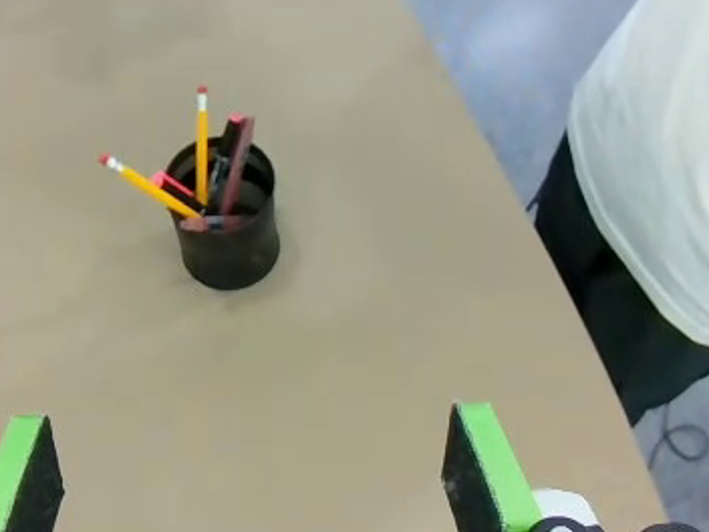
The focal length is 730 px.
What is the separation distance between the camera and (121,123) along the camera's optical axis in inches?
25.85

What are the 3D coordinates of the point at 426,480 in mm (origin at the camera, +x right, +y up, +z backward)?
(55, -157, -526)

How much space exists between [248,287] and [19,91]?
1.069ft

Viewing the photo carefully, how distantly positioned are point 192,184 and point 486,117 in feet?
4.753

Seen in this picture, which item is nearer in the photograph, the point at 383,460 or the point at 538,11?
the point at 383,460

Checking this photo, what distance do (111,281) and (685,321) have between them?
1.885 feet

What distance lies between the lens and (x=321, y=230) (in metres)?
0.615

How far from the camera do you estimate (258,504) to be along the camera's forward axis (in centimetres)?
51.1

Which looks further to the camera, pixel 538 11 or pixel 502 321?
pixel 538 11

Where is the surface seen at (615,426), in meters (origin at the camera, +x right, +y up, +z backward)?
(0.209, -0.127, -0.550)

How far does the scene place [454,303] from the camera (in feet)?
1.939

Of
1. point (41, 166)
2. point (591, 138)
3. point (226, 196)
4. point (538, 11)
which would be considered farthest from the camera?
point (538, 11)

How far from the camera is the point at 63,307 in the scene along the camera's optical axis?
22.44 inches

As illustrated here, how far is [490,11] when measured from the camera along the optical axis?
2.058 metres

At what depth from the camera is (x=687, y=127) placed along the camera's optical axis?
0.609m

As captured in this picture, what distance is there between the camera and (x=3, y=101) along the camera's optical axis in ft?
2.173

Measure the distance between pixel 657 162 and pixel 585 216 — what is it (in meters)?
0.180

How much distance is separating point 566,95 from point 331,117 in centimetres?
143.3

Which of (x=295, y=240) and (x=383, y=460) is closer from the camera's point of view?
(x=383, y=460)

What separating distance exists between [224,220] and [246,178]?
0.175 feet

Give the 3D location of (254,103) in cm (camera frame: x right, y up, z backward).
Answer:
(-9.2, 15.2, -67.2)

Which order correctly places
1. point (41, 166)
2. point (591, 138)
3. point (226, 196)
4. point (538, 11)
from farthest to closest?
1. point (538, 11)
2. point (591, 138)
3. point (41, 166)
4. point (226, 196)

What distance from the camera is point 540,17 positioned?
6.754 feet
